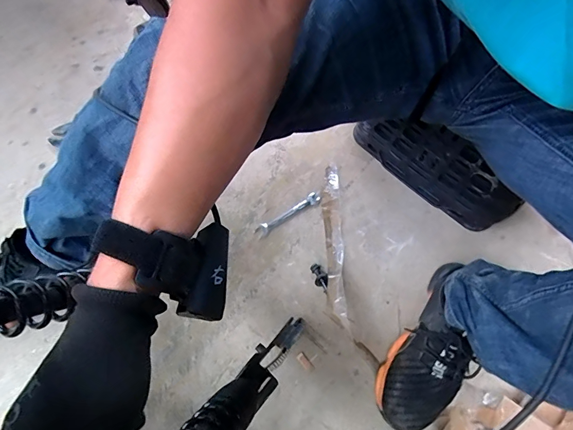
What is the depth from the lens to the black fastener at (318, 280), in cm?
61.9
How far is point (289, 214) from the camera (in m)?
0.667
